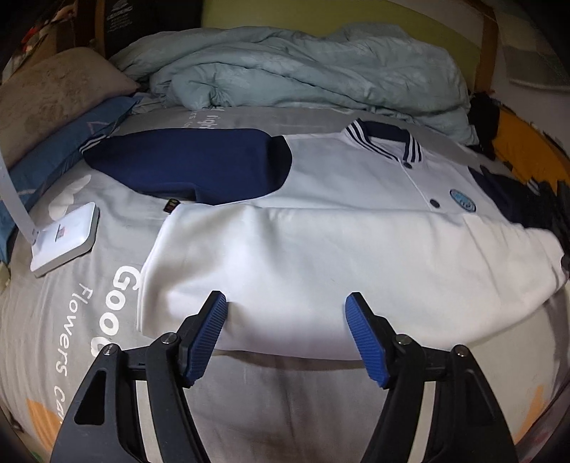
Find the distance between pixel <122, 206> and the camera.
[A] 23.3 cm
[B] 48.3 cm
[A] 23.3 cm
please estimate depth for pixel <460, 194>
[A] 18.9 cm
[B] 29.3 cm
[B] 29.3 cm
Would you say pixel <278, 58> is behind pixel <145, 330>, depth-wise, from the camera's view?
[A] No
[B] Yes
[B] Yes
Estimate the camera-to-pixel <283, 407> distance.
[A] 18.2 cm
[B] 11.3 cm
[B] 11.3 cm
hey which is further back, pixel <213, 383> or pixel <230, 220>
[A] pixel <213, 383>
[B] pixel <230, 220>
[B] pixel <230, 220>
